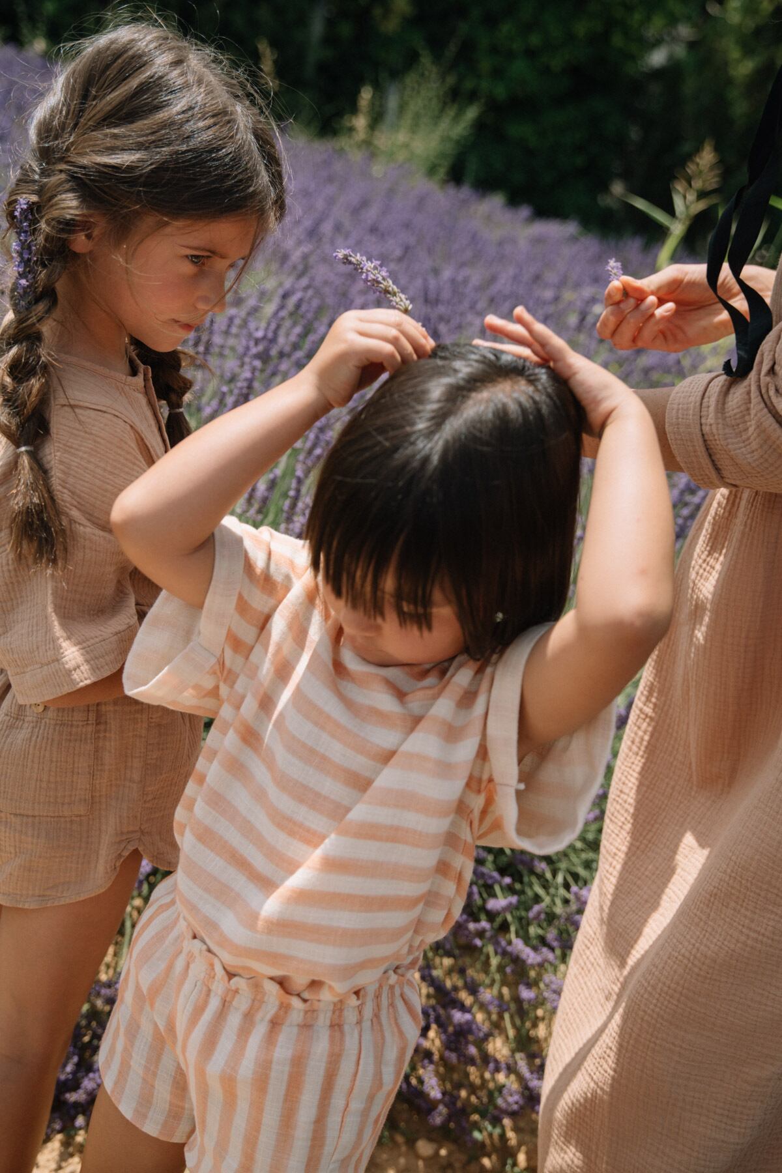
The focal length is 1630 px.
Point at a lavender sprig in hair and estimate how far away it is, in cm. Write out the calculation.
Position in the image: (23, 253)
Opposite edges: (23, 196), (23, 309)
Span in pixels = 309 - 196 = 113 px
Real span ~ 8.4 cm
Depth = focal length * real span / span in pixels = 1630 * 8.4 / 113 = 121.2 cm
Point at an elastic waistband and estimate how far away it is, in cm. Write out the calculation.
Position in the image: (292, 1003)
Opposite edges: (191, 973), (416, 1001)
Span in pixels = sqrt((416 - 191)**2 + (1001 - 973)**2) = 227 px
Real span ~ 15.3 cm
Depth = focal length * real span / span in pixels = 1630 * 15.3 / 227 = 109.9 cm
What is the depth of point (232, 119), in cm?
126.4
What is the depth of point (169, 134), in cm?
122.6
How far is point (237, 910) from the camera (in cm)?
109.0
